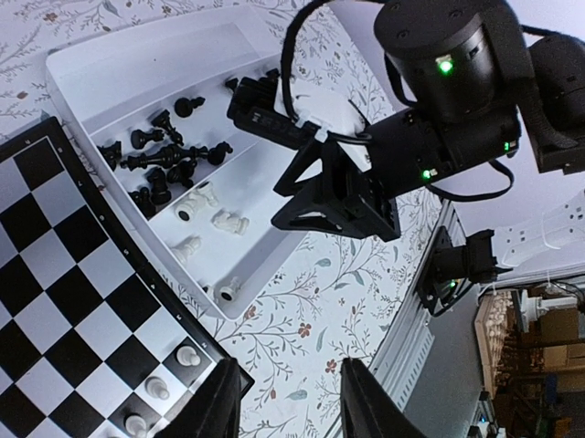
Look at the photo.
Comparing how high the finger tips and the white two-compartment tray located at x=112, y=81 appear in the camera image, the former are lower.
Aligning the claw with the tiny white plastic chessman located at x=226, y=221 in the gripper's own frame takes 0.06 m to the left and 0.04 m down.
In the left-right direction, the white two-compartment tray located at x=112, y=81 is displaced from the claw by 0.17 m to the left.
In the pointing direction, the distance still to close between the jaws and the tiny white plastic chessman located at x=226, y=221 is 0.19 m.
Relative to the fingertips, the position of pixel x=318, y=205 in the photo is higher.
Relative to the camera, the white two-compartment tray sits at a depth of 0.24 m.
